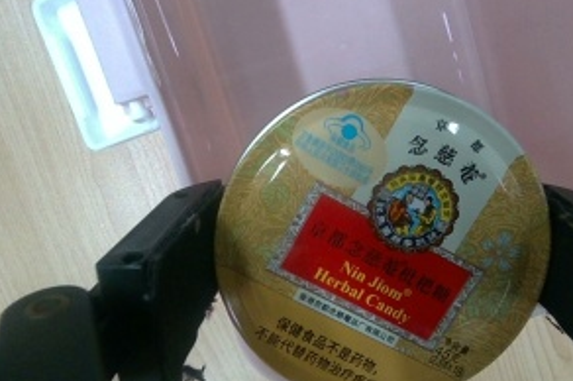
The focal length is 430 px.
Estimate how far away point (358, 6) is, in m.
0.230
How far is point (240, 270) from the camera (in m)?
0.084
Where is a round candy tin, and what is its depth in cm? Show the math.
Location: (383, 234)
Opposite edges: (216, 241), (548, 241)
Span in pixels = 548 - 216 = 332 px
Actual span: about 6.5 cm
Distance = focal length * actual span / span in pixels = 430 * 6.5 / 332 = 8.4 cm
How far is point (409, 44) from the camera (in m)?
0.236
